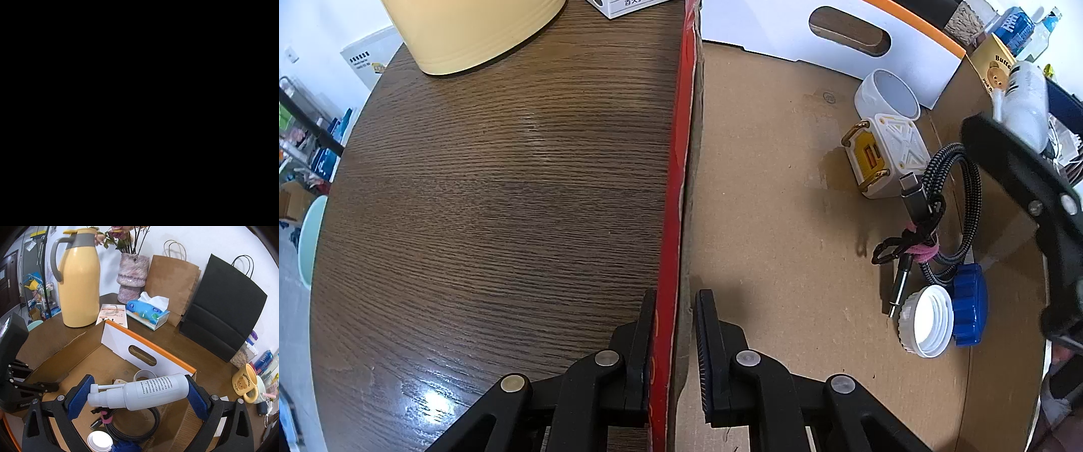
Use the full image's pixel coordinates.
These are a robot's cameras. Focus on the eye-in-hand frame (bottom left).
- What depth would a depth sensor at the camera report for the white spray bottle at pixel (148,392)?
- 86 millimetres.
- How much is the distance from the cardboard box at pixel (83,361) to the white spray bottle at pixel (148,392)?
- 187 millimetres.
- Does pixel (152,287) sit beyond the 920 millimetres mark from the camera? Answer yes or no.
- No.
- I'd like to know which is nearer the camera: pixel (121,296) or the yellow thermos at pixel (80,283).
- The yellow thermos at pixel (80,283).
